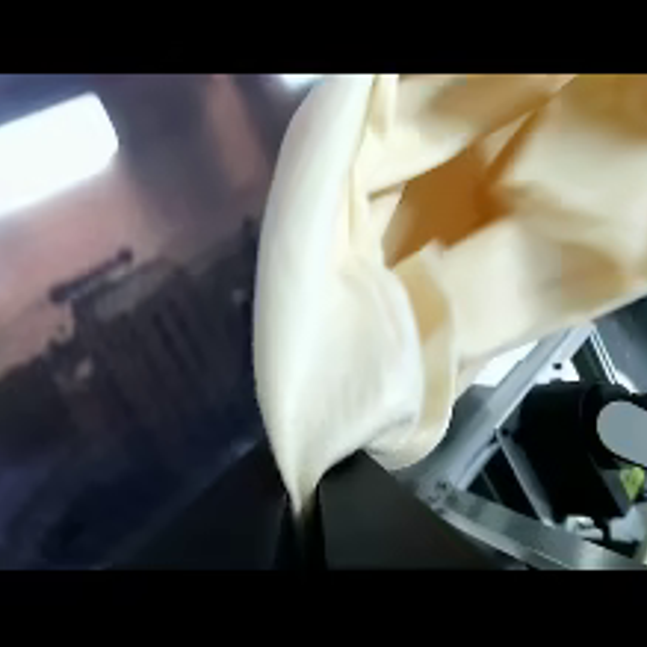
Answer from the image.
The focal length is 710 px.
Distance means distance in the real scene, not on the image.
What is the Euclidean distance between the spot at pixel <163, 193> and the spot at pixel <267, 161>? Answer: about 10.6 centimetres
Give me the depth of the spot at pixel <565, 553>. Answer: about 49.7 centimetres
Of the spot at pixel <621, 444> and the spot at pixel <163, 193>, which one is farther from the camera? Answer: the spot at pixel <621, 444>
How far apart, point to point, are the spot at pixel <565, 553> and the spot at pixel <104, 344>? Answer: about 35.9 centimetres
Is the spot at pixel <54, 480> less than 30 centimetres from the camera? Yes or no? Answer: no
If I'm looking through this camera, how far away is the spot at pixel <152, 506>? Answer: about 52.4 centimetres
